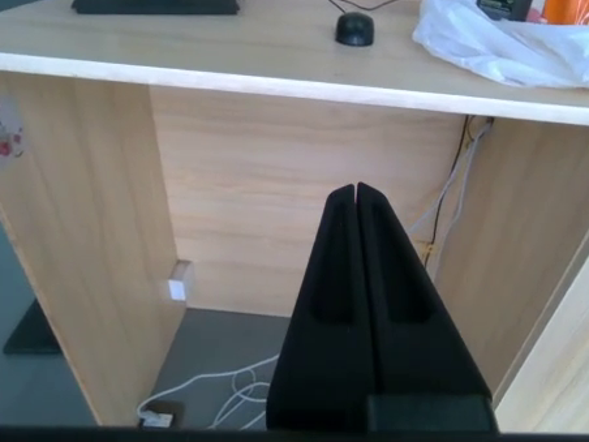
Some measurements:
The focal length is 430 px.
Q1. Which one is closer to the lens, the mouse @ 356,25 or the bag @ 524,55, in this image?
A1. bag

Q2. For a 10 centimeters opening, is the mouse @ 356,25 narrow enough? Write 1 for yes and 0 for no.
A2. 1

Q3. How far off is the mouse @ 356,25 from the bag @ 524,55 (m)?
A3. 0.219

